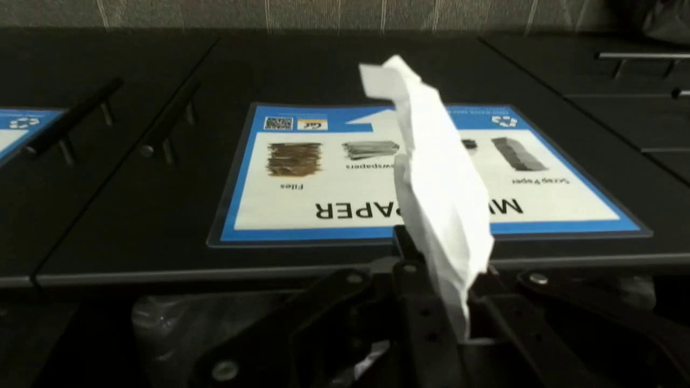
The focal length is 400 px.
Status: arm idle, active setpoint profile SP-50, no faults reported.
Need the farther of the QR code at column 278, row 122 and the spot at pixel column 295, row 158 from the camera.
The QR code at column 278, row 122
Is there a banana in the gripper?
No, there isn't.
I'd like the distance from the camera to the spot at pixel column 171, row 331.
About 30.1 cm
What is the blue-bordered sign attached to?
A black cabinet front
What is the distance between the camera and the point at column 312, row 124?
About 39.7 cm
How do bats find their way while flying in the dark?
Many bats use echolocation, making high-pitched calls and listening for the echoes.
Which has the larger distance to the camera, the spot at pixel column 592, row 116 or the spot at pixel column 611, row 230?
The spot at pixel column 592, row 116
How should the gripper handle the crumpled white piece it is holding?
Hold it with a light grip so it doesn't tear or slip out.
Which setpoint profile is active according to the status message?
The active setpoint profile is SP-50.
